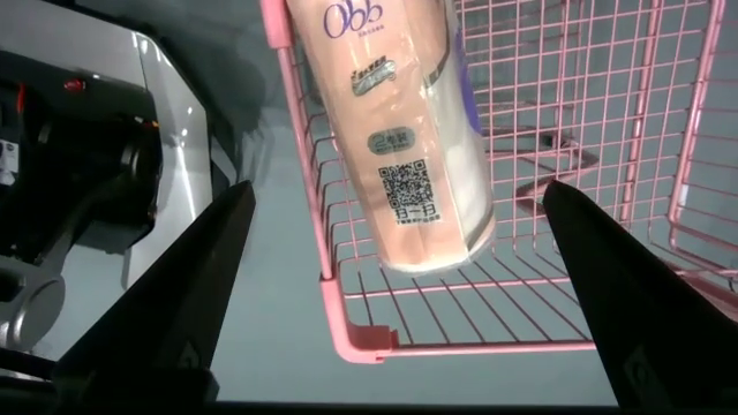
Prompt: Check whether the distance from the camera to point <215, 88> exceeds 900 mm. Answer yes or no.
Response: No

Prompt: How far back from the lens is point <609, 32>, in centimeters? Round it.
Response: About 53 cm

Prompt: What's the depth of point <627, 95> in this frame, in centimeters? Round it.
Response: About 52 cm

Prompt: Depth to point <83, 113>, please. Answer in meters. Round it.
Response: About 0.56 m

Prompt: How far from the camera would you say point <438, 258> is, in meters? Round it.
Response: About 0.24 m

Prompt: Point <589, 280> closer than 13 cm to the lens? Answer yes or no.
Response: Yes

